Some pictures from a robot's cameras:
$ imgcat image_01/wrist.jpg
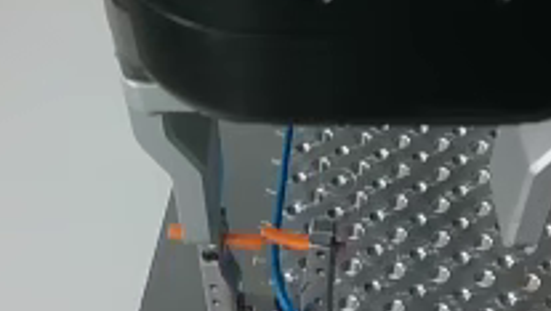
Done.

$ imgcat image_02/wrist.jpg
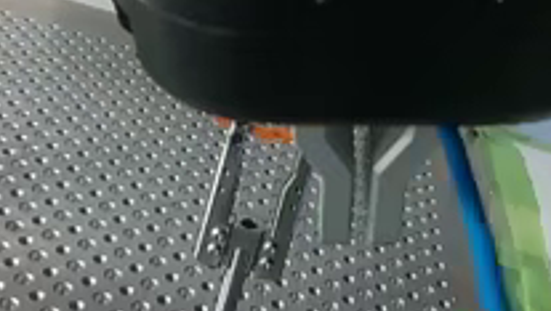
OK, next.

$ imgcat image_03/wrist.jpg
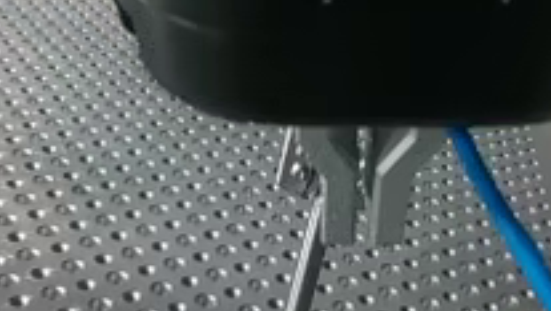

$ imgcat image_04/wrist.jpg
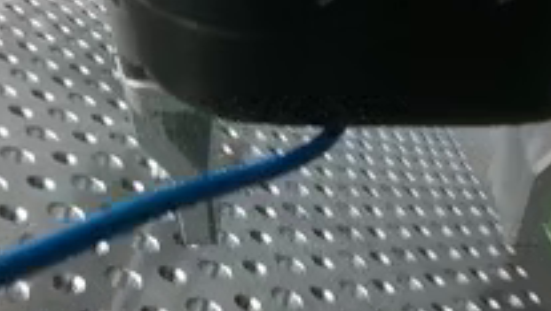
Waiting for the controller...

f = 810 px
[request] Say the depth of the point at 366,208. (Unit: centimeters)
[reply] 29.7 cm
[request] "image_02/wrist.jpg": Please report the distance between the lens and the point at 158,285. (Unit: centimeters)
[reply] 43.4 cm
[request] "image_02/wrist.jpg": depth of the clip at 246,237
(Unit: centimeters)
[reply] 28.9 cm
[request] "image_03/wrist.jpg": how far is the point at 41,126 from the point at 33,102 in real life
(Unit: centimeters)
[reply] 3.4 cm
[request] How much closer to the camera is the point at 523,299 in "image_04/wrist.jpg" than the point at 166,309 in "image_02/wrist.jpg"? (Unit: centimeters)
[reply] 14.3 cm
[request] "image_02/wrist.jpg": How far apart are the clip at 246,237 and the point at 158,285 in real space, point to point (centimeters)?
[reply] 16.0 cm
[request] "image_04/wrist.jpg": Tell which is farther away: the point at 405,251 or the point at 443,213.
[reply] The point at 443,213
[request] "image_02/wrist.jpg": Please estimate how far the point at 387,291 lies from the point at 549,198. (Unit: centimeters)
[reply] 23.6 cm
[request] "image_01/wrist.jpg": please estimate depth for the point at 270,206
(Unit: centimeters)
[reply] 39.2 cm
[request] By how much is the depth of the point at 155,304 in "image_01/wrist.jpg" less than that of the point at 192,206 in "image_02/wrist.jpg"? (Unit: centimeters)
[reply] 14.8 cm
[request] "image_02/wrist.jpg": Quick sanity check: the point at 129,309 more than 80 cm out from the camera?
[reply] No
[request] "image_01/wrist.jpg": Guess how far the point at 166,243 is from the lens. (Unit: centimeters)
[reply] 38.0 cm
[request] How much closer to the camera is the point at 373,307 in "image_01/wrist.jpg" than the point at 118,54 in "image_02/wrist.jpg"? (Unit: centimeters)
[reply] 31.7 cm
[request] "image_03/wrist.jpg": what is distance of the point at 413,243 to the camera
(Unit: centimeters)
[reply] 42.6 cm
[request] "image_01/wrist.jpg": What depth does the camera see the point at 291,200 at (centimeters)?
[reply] 39.4 cm
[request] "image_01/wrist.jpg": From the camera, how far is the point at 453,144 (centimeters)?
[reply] 41.4 cm
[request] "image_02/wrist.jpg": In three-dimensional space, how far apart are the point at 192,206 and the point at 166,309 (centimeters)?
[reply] 10.1 cm
